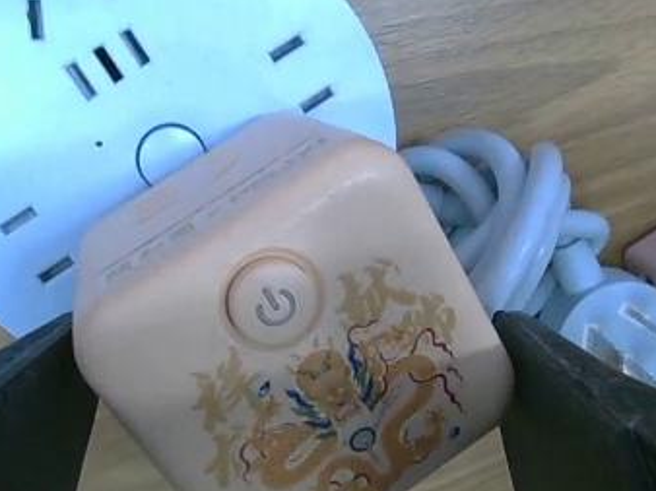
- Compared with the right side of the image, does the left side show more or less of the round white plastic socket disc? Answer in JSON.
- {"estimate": "more"}
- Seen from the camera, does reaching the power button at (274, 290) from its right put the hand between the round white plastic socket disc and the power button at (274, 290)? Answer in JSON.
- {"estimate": "no"}
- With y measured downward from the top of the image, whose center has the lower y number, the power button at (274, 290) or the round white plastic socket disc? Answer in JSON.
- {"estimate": "the round white plastic socket disc"}
